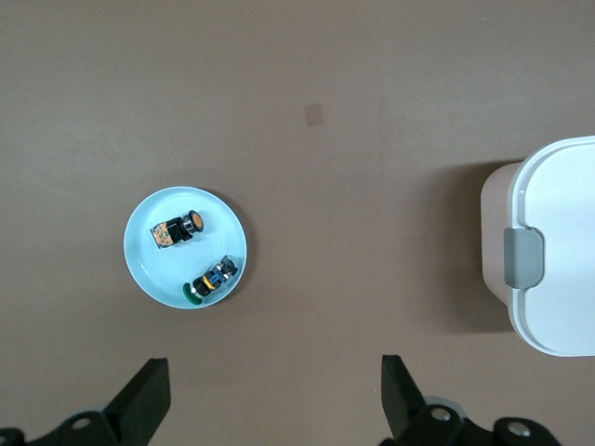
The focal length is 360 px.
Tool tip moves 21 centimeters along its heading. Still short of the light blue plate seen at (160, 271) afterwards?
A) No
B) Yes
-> B
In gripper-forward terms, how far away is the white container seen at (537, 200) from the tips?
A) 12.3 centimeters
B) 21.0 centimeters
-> B
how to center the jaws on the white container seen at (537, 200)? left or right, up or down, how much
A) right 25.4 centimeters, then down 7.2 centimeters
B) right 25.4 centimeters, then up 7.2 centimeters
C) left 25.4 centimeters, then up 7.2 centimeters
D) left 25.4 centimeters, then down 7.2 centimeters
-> B
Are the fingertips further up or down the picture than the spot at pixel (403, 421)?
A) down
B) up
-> B
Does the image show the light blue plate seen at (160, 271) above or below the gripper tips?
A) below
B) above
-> B
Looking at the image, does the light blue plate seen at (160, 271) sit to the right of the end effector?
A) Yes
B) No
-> B
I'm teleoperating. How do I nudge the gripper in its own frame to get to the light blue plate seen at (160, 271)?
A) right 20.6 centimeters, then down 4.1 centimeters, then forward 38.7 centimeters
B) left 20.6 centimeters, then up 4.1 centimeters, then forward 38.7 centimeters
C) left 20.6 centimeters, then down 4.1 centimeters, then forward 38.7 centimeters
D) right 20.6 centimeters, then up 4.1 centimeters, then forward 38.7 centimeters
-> C
